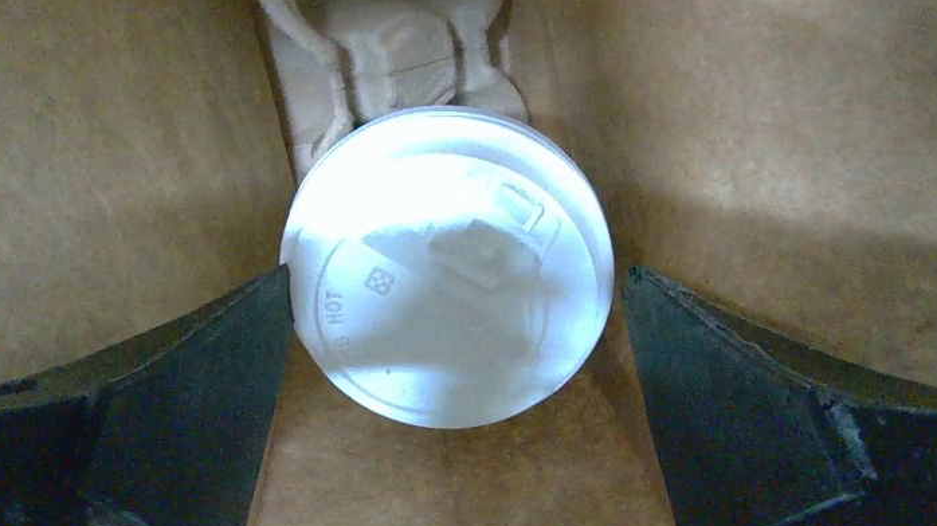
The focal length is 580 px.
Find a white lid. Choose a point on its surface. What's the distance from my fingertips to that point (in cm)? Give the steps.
Where the fingertips would meet: pixel (458, 279), depth ≈ 15.0 cm
White lid: pixel (449, 252), depth ≈ 13.3 cm
Forward = object depth − fingertip depth = 13.3 − 15.0 = -1.7 cm
Right of the fingertips ≈ -0.2 cm
Down from the fingertips ≈ -0.8 cm
Distance = √(forward² + right² + down²) = √((-1.7)² + (-0.2)² + (-0.8)²) = 1.9 cm
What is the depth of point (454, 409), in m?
0.145
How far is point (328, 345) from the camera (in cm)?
14.0
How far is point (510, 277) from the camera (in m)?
0.134
